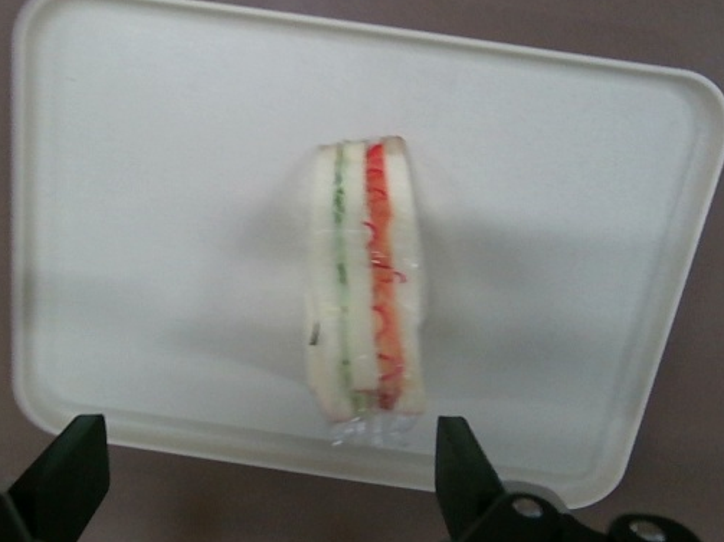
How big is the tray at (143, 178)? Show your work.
Physical span ~ 39.0 cm
Edges: (12, 203), (680, 297)
Apparent span = sqrt((680 - 12)**2 + (297 - 203)**2) = 675 px
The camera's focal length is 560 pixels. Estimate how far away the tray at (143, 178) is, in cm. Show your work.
Distance from the camera = focal length * physical span / apparent span = 560 * 39.0 / 675 = 32.4 cm
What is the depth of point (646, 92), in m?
0.294
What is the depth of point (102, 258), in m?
0.330
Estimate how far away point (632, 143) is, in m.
0.300
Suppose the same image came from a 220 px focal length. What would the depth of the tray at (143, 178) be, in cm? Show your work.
Distance from the camera = focal length * physical span / apparent span = 220 * 39.0 / 675 = 12.7 cm
